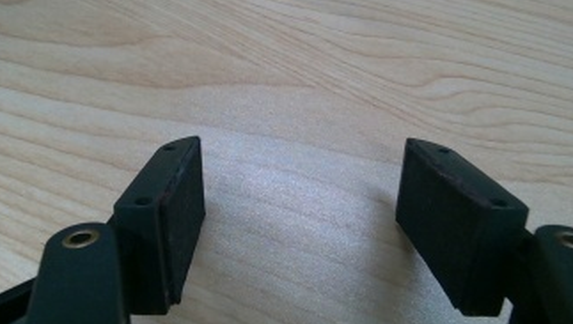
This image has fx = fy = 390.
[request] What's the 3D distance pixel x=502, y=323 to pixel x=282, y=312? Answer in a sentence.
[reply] distance from pixel x=502, y=323 to pixel x=282, y=312 is roughly 0.053 metres
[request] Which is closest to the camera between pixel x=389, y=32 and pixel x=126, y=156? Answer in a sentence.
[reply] In the depth comparison of pixel x=389, y=32 and pixel x=126, y=156, the closer one is pixel x=126, y=156.
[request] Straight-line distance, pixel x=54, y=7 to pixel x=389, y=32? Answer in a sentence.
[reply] Taking depth into account, pixel x=54, y=7 and pixel x=389, y=32 are 0.127 metres apart.
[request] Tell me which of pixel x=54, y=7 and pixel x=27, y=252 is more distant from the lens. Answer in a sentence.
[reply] Looking at pixel x=54, y=7 and pixel x=27, y=252, the one further back is pixel x=54, y=7.
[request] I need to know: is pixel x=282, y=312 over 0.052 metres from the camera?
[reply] yes
